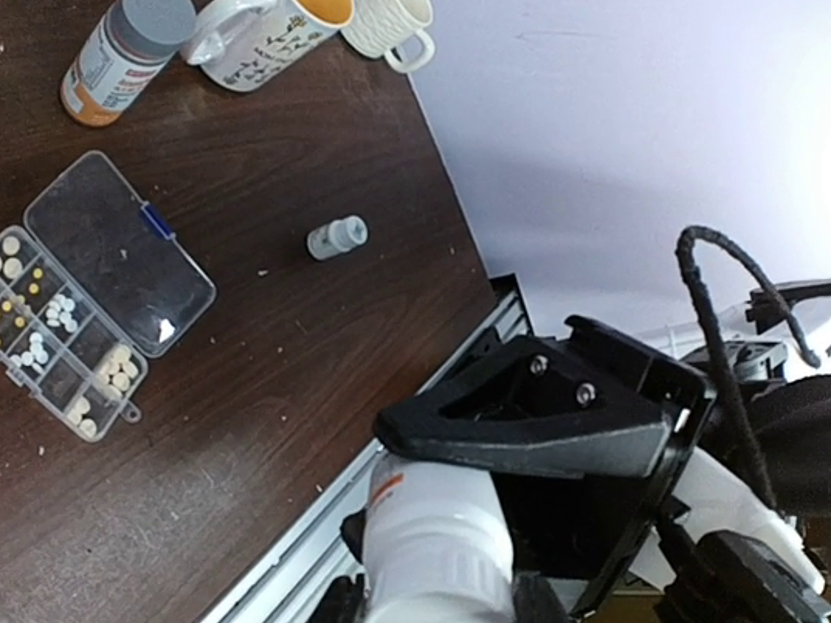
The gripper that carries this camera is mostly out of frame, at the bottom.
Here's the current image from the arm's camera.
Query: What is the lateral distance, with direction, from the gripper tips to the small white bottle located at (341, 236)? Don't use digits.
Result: Three inches to the left
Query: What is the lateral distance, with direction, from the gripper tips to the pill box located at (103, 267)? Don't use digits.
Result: Nine inches to the left
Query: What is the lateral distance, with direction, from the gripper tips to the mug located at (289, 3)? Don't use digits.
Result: Four inches to the left
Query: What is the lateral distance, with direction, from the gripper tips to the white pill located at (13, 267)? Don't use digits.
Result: Ten inches to the left
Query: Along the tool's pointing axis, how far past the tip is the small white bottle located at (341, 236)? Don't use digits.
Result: Fourteen inches
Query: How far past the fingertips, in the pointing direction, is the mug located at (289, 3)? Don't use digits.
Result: Thirteen inches
